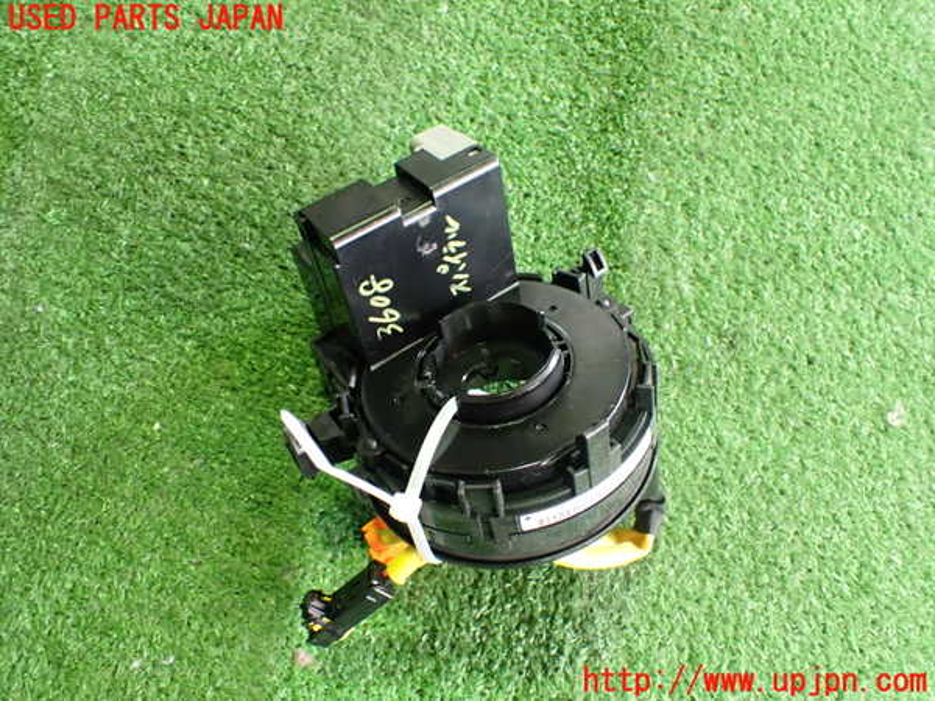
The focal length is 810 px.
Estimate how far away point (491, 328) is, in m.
0.224
